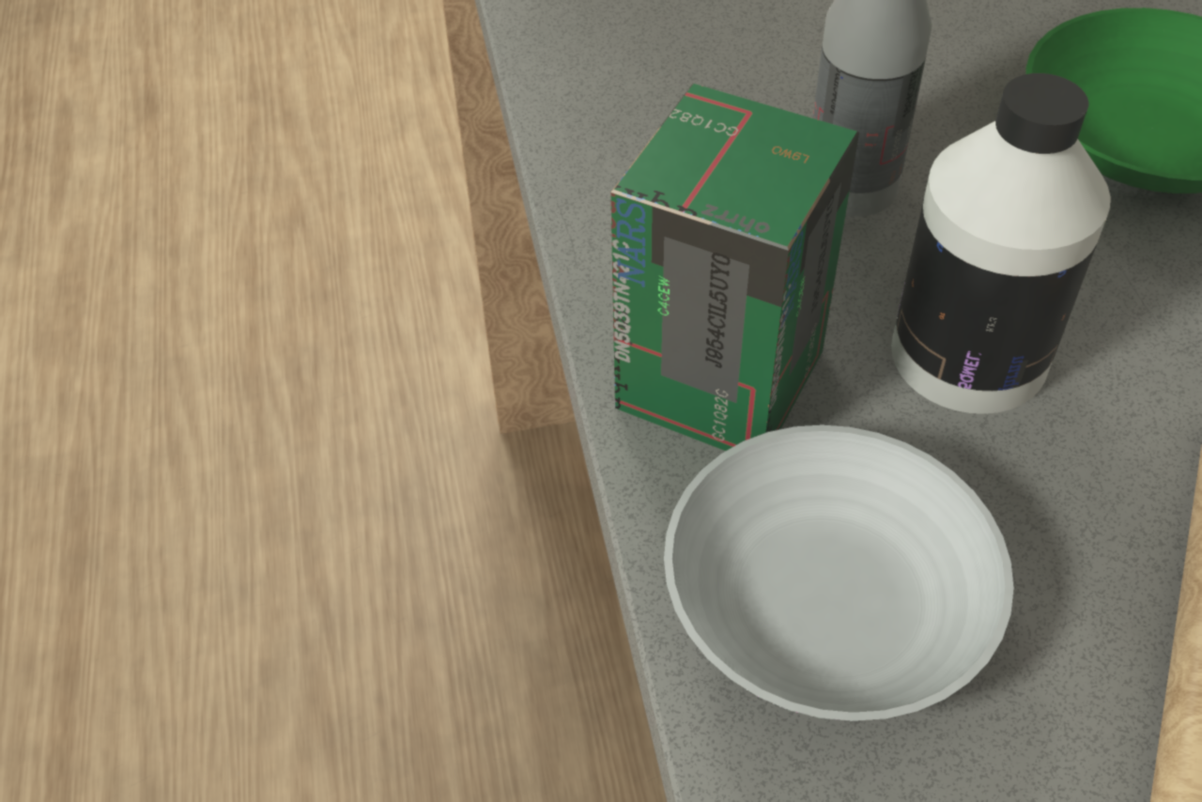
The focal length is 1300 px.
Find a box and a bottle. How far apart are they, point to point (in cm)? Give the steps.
Box: pixel (726, 265), depth ≈ 46.1 cm
Bottle: pixel (1001, 252), depth ≈ 48.1 cm
Offset in the image plane ≈ 10.4 cm
Depth offset = 48.1 - 46.1 = 2.0 cm
Straight-line distance = √(offset in the image plane² + depth offset²) = √(10.4² + 2.0²) = 10.6 cm
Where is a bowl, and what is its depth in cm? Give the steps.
Location: (839, 573)
Opposite edges: (672, 518), (1005, 629)
Size in pixels = √((1005 - 672)² + (629 - 518)²) = 351 px
Physical size ≈ 12.5 cm
Distance from the camera = focal length · physical size / size in pixels = 1300 · 12.5 / 351 = 46.3 cm
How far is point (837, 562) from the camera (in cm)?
50.1
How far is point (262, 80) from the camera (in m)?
1.884
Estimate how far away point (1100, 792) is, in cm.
44.5
